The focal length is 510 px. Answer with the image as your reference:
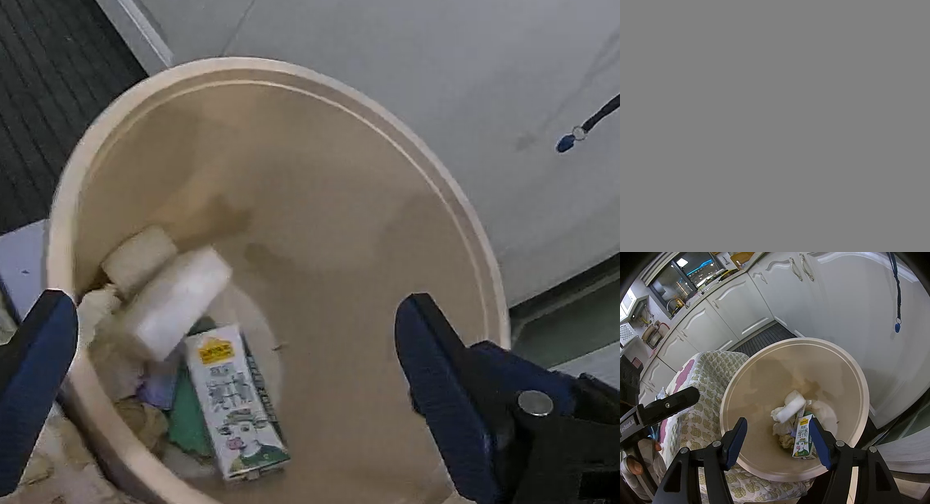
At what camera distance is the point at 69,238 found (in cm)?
18.2

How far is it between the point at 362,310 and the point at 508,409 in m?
0.33

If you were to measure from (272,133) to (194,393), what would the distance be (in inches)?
7.93

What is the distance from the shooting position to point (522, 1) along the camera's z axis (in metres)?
0.35

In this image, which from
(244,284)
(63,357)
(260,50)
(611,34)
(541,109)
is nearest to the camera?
(63,357)

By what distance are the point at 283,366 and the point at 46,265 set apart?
339mm

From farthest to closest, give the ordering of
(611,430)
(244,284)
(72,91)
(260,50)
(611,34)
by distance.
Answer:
(72,91) > (260,50) > (244,284) > (611,34) > (611,430)

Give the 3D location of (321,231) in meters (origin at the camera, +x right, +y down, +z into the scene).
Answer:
(0.010, -0.016, 0.402)

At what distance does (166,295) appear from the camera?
0.35 meters

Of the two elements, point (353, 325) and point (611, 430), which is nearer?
point (611, 430)

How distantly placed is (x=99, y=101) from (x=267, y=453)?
1.984 feet

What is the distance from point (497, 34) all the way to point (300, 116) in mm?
201

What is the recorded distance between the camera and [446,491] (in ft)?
0.75

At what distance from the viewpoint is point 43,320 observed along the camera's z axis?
9.3 cm

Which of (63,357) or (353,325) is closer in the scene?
(63,357)

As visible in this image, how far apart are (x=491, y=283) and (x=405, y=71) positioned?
0.24 meters

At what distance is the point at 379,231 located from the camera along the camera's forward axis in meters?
0.37

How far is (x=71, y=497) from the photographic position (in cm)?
10.1

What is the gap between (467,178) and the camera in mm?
466

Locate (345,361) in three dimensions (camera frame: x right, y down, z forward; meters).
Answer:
(0.032, 0.094, 0.426)

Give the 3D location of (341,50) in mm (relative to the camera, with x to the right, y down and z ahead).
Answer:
(36, -203, 488)

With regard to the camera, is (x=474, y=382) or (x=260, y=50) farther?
(x=260, y=50)

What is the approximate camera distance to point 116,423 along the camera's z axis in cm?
16.6
